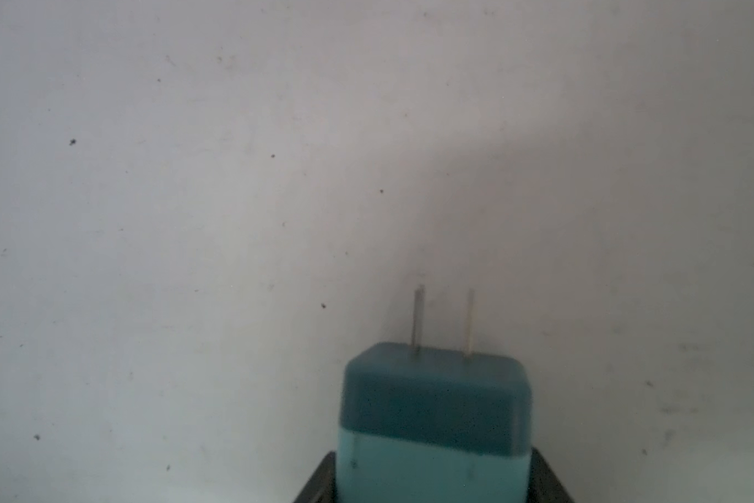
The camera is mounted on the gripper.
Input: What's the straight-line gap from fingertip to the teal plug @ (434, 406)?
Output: 0.028 m
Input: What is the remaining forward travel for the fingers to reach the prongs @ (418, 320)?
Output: 0.022 m
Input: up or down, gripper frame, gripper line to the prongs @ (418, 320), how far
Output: up by 0.027 m
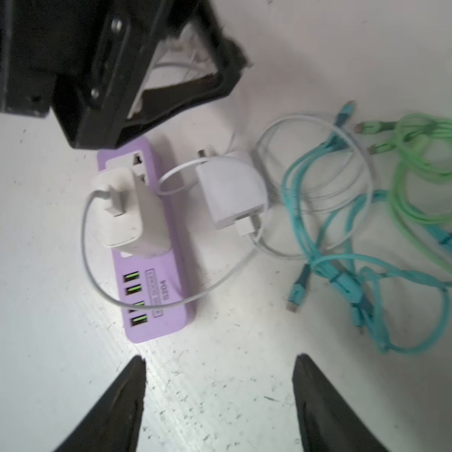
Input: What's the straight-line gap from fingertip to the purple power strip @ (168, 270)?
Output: 0.111 m
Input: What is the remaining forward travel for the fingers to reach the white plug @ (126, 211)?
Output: 0.072 m
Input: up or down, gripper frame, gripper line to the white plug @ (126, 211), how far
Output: up by 0.027 m
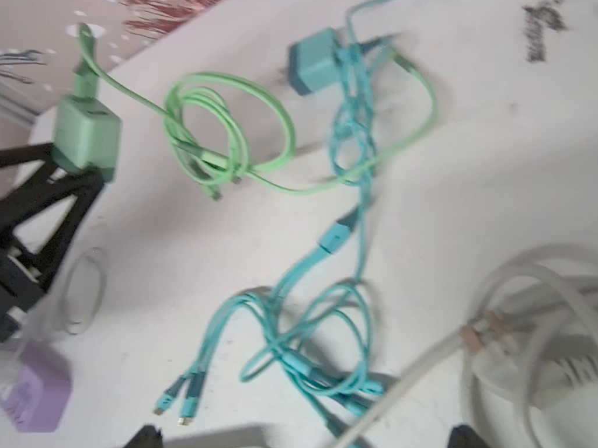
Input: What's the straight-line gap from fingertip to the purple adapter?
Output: 0.418 m
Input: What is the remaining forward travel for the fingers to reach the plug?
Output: 0.183 m
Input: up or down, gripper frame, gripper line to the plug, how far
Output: up by 0.020 m
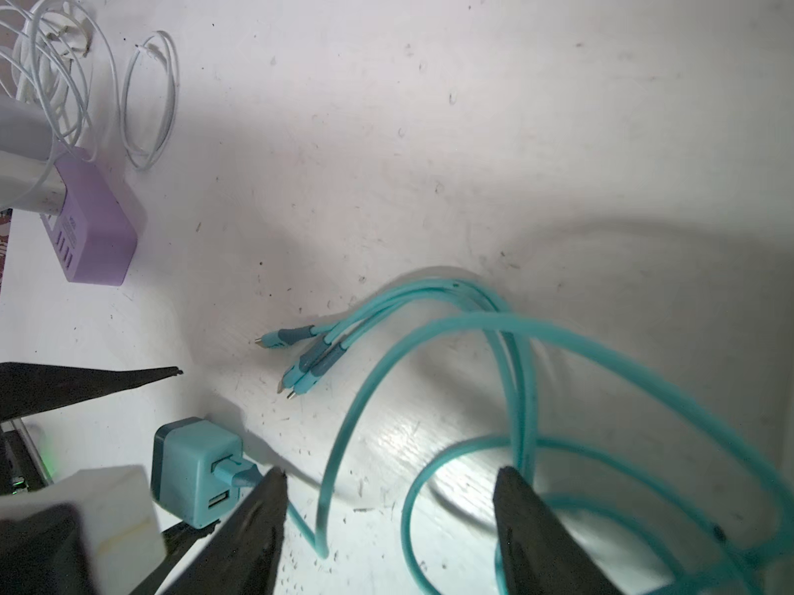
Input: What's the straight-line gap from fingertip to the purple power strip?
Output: 0.276 m
